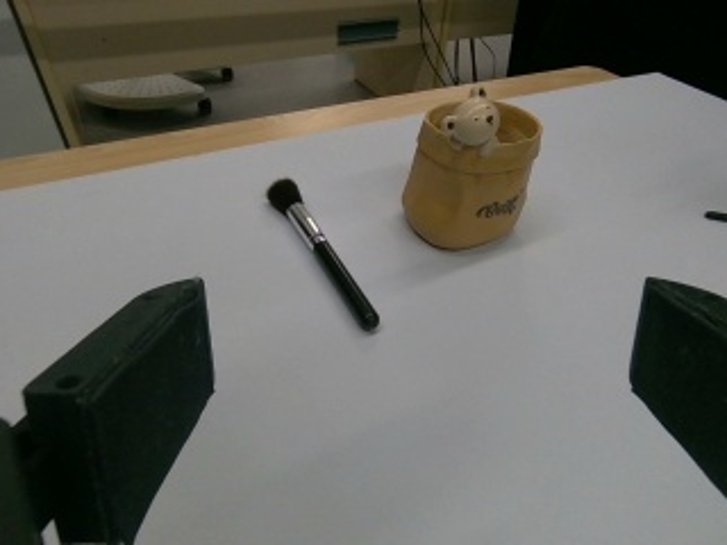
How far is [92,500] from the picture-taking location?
2.45 inches

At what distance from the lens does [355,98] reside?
2.057 meters

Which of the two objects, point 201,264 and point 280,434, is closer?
point 280,434

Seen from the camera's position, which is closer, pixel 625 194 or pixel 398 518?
pixel 398 518

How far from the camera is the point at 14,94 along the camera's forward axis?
3.860 feet

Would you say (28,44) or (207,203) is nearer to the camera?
(207,203)

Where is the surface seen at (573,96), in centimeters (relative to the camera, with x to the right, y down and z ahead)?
(24.3, -20.4, 56.4)

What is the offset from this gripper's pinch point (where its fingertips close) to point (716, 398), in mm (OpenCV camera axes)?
(42, 12, -41)

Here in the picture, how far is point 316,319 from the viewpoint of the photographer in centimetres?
28.4

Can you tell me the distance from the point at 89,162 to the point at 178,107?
1.640 metres

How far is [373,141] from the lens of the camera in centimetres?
45.4

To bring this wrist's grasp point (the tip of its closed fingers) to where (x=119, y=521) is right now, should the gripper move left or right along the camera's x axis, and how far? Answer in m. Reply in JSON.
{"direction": "left", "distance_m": 0.044}

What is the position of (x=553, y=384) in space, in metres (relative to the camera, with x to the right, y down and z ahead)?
(0.099, 0.058, 0.254)

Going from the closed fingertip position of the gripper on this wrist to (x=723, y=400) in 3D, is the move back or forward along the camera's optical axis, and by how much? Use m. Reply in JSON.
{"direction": "back", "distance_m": 0.042}

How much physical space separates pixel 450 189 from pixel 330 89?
196.4cm

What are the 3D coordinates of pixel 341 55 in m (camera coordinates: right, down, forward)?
(-0.107, -1.081, 2.454)

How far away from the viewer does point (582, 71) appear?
688 mm

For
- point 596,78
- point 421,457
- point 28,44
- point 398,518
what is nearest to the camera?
point 398,518

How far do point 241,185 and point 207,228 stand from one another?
5.9 centimetres

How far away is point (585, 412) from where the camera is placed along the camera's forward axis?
0.242 m

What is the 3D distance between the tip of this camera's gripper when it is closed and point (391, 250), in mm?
222

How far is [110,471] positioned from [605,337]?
0.278 metres

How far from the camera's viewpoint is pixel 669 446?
0.750 ft

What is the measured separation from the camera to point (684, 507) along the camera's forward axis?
0.207 meters

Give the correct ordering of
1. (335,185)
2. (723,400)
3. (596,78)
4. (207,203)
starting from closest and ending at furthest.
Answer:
(723,400) → (207,203) → (335,185) → (596,78)

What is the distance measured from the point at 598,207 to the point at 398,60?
5.477 ft

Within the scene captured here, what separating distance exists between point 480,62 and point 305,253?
1.872 meters
